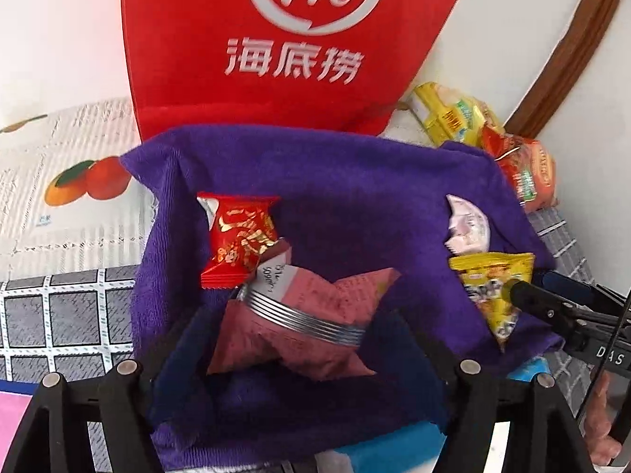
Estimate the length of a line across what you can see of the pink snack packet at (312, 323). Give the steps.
Real span: about 6.6 cm
Endpoints: (226, 305), (362, 334)
Span in the image = sqrt((362 - 226)^2 + (334 - 305)^2) = 139 px
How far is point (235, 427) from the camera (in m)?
0.119
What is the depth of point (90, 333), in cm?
13.1
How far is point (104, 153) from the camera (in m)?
0.204
